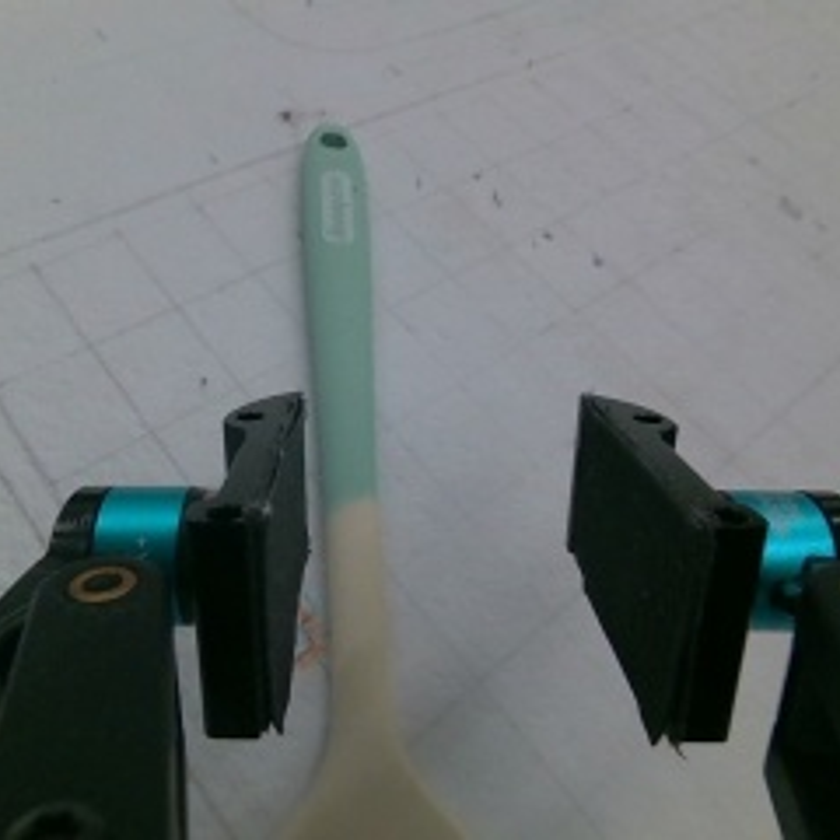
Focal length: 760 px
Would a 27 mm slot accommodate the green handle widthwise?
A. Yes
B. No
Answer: A
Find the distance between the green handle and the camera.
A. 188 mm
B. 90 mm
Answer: A
